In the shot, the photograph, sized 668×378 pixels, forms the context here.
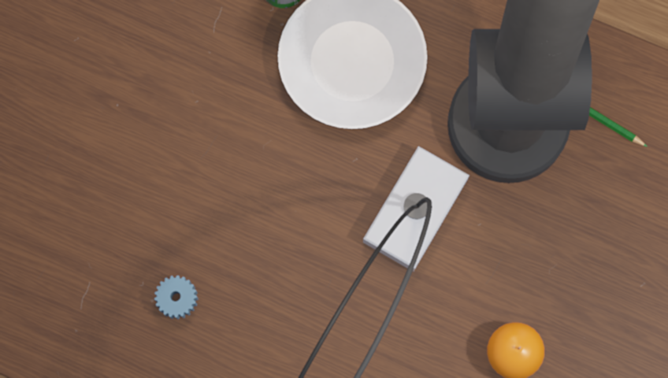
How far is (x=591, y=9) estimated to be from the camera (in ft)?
4.46

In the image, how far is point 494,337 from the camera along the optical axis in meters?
1.69

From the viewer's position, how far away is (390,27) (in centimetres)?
179.7

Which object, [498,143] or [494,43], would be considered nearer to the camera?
[494,43]

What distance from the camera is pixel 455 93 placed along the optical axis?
1.76 meters

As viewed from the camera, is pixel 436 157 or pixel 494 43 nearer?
pixel 494 43

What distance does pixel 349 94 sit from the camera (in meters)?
1.79

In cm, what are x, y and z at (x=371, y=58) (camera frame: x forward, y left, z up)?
(179.5, -4.4, 15.3)

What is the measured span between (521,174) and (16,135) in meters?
0.58

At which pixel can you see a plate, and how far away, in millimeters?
(352, 60), 1794 millimeters

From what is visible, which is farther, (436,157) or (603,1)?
(603,1)

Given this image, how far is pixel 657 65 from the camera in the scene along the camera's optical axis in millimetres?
1797

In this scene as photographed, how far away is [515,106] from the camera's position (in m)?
1.55

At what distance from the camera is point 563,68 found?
1.47 meters

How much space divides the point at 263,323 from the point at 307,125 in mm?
236

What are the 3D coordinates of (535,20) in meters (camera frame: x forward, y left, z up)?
(1.371, -0.180, 0.151)

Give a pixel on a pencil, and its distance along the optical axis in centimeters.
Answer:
(615, 127), 177.3 centimeters

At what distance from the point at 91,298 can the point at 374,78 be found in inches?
16.26

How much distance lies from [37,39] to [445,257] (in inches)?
21.36
